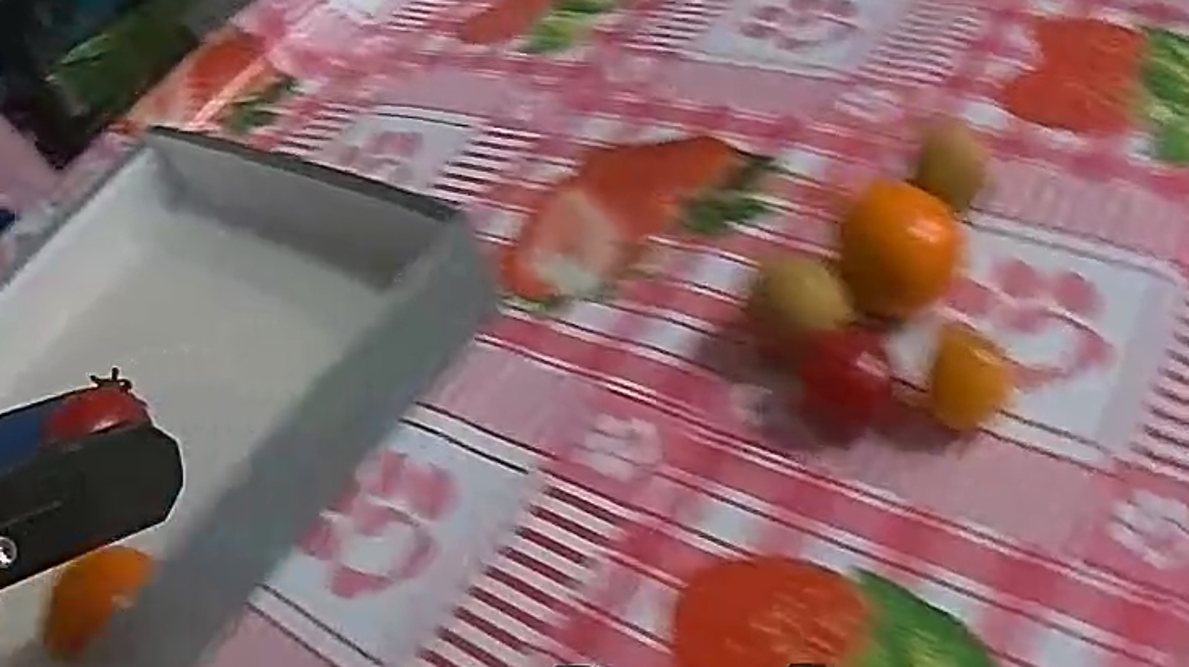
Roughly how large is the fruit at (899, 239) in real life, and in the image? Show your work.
Real size ≈ 3.5 cm
Edge pixels: (890, 319), (907, 183)
Size in pixels = √((907 − 890)² + (319 − 183)²) = 137 px
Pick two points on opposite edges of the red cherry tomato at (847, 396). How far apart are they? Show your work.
Real size ≈ 2.5 cm
Edge pixels: (847, 329), (847, 434)
Size in pixels = 434 − 329 = 105 px
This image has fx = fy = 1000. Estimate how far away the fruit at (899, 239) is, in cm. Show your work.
Depth = focal length × real size / size in pixels = 1000 × 3.5 / 137 = 25.5 cm
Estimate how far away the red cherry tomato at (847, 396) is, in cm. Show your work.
Depth = focal length × real size / size in pixels = 1000 × 2.5 / 105 = 23.8 cm
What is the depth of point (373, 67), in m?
0.425
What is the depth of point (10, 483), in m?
0.128
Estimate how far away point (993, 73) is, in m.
0.314
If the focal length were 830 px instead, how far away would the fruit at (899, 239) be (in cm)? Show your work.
Depth = focal length × real size / size in pixels = 830 × 3.5 / 137 = 21.2 cm
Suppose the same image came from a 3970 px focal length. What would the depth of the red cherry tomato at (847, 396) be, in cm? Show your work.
Depth = focal length × real size / size in pixels = 3970 × 2.5 / 105 = 94.5 cm
